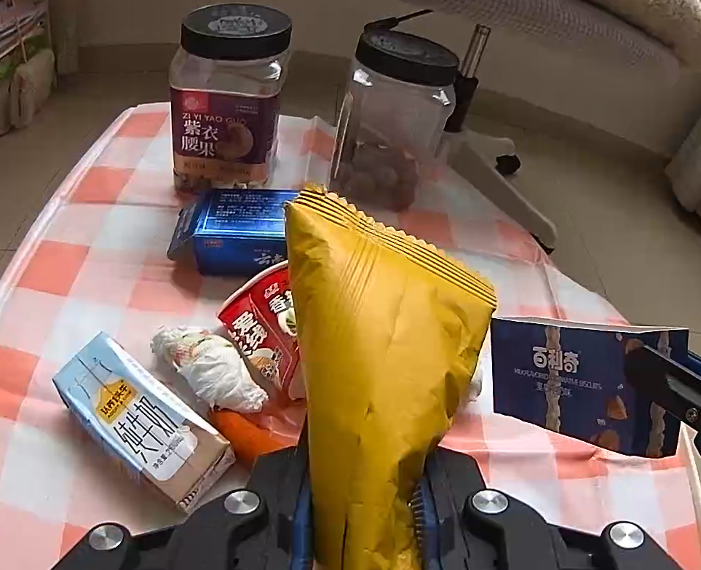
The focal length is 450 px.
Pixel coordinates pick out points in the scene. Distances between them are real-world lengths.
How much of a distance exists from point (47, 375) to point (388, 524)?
296 mm

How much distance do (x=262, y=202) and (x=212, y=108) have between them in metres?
0.093

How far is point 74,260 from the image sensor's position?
13.25 inches

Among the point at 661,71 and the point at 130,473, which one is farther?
the point at 661,71

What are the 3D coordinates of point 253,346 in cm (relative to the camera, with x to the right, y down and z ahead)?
(-6.6, 4.1, 29.7)

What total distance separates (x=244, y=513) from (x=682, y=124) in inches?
69.67

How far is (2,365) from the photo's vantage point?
260mm

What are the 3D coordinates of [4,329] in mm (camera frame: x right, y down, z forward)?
(-277, 31, 278)

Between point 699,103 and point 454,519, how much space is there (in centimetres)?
175.8

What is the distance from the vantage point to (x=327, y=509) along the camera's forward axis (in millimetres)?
78

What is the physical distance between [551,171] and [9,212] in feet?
4.404

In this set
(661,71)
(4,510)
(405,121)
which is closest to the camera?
(4,510)

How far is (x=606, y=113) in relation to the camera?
48.91 inches

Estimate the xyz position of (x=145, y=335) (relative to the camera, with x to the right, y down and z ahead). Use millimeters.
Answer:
(-152, 36, 307)

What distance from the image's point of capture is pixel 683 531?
0.263m

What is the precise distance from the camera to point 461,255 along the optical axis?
422 millimetres

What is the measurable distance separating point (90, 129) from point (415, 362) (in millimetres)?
1121

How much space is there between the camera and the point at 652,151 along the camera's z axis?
1.309 m

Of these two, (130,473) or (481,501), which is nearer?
(481,501)

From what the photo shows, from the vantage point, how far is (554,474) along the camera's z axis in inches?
11.35

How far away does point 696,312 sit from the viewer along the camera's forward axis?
906mm

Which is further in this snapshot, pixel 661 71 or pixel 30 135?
pixel 30 135

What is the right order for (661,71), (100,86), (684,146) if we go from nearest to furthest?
(661,71) → (100,86) → (684,146)
